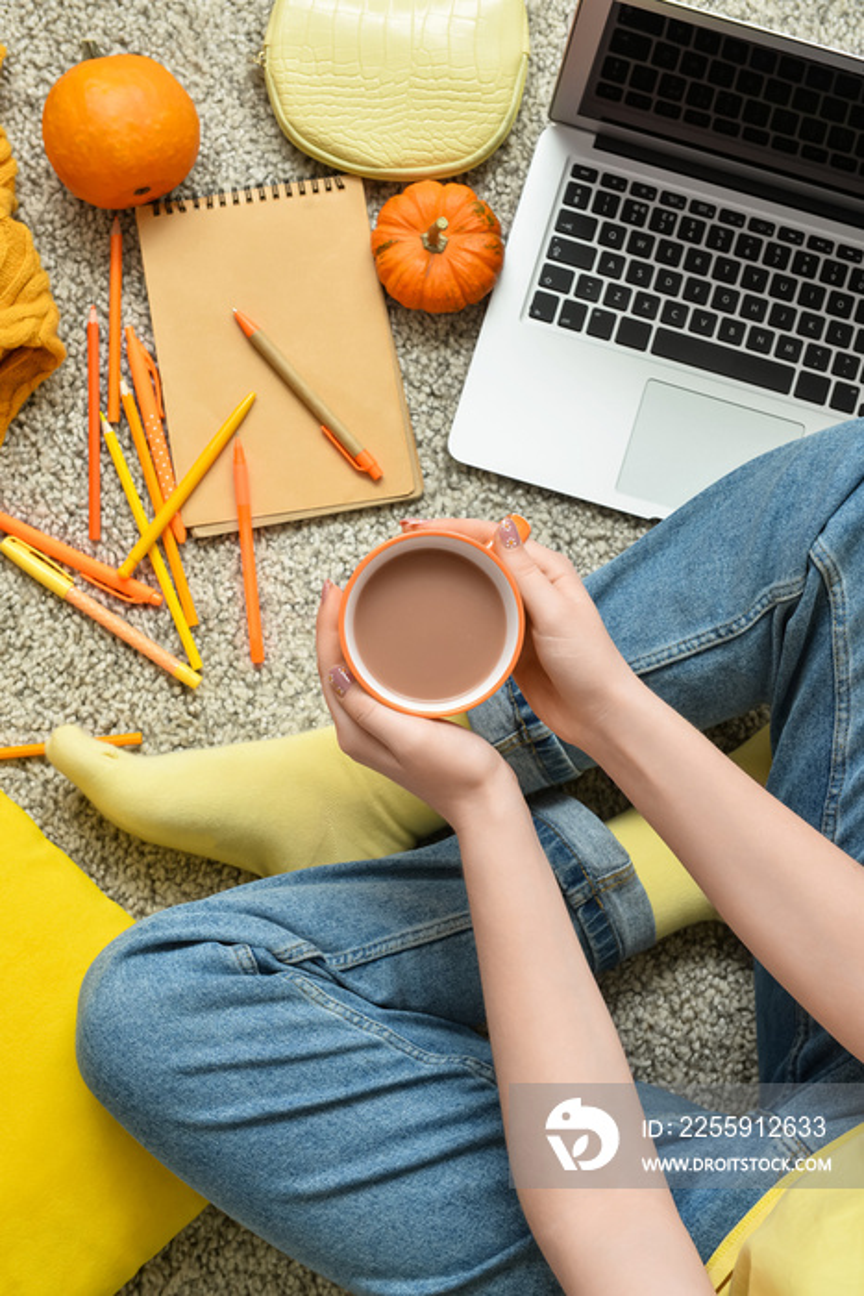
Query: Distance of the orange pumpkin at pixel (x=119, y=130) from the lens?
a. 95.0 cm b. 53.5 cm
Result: a
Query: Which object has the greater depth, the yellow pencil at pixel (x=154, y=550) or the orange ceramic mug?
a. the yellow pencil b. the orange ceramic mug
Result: a
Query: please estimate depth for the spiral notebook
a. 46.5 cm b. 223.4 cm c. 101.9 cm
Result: c
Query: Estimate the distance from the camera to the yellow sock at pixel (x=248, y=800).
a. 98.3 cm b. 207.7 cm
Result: a
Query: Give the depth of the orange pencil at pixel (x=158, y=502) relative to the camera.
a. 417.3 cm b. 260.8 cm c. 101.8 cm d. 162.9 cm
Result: c
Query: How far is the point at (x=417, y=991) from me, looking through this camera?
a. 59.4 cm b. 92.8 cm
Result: b
